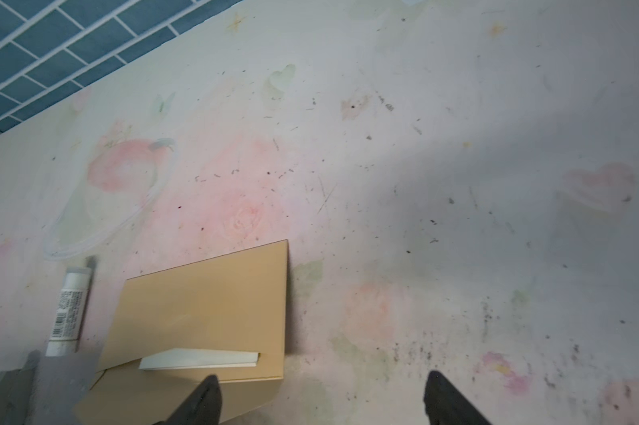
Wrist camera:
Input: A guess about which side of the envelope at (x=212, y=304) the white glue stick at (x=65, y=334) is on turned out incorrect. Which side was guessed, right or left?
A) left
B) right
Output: B
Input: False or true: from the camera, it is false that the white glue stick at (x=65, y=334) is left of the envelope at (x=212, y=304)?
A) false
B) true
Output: A
